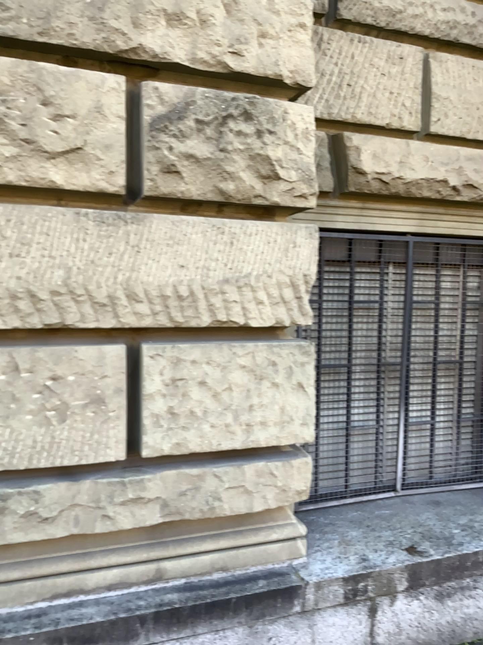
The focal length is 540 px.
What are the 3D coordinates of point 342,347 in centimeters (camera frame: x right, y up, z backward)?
(59, -19, -313)

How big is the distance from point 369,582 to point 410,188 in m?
1.94

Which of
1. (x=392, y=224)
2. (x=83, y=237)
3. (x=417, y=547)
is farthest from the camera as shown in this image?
(x=392, y=224)

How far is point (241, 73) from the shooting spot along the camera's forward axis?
2.20 m

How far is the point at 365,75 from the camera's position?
278 cm

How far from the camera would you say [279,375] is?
2.26 metres

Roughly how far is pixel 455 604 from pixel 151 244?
2.18 metres

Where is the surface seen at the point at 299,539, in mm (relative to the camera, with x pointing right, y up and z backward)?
(266, -1008, -2430)

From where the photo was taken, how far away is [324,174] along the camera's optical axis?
2750mm

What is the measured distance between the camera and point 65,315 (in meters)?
1.96

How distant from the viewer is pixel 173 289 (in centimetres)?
210

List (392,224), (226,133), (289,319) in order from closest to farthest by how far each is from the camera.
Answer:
(226,133) → (289,319) → (392,224)

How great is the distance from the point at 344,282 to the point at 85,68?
69.2 inches

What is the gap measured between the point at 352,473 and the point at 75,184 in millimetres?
2248

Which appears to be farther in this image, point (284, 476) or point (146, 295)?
point (284, 476)

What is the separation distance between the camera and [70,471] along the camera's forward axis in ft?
6.63

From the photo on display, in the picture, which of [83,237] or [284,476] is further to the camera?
[284,476]

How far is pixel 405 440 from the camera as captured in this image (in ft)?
10.7

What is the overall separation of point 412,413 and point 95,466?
6.75 feet

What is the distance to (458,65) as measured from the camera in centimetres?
301

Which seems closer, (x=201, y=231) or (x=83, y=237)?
(x=83, y=237)

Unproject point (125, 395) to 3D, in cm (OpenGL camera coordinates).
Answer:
(-44, -31, -208)

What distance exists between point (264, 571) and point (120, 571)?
594 mm
